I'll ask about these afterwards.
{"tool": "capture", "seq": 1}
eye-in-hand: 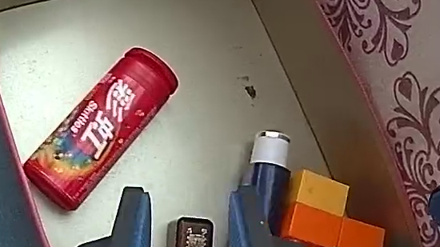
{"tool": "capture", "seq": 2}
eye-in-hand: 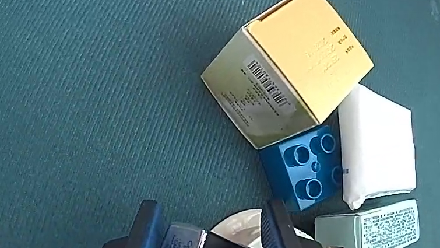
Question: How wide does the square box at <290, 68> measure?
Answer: 4.4cm

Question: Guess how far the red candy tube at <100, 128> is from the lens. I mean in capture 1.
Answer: 23.6cm

